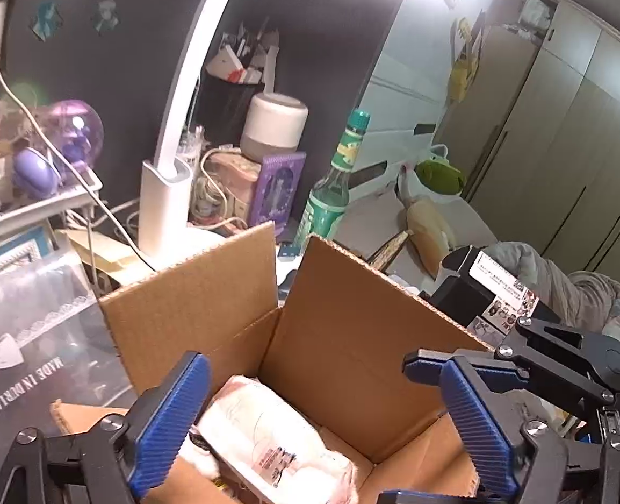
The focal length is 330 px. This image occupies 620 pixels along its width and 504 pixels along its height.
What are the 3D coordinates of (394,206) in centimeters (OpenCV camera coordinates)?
(30.5, -16.5, 116.7)

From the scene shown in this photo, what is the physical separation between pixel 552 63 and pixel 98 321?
2.88 m

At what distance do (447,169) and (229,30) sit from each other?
150.5 centimetres

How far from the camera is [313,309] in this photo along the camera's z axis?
0.813 feet

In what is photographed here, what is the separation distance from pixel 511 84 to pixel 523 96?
127 mm

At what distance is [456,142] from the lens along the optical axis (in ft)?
7.83

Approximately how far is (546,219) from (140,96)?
2763mm

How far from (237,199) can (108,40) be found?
31.1cm

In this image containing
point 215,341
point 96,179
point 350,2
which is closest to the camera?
point 215,341

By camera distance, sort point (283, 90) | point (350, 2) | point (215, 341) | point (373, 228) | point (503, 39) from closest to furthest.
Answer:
point (215, 341) < point (350, 2) < point (283, 90) < point (373, 228) < point (503, 39)

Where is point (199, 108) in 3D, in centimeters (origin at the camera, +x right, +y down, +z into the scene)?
(-18.4, -23.8, 49.0)

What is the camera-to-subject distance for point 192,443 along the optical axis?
19.9 centimetres

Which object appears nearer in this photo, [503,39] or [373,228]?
[373,228]

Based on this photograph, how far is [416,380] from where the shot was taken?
144mm

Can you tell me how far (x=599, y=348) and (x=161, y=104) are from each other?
0.56m

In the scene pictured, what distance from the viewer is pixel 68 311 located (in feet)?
0.72

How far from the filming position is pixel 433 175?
165.7 centimetres

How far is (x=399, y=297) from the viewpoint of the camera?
0.685 ft

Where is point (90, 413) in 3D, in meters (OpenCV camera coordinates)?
(-0.096, 0.068, 0.108)

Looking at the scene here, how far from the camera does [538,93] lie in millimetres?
1853

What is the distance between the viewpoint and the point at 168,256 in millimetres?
385

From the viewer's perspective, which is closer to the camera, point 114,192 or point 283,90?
point 114,192

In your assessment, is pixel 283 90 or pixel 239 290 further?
pixel 283 90
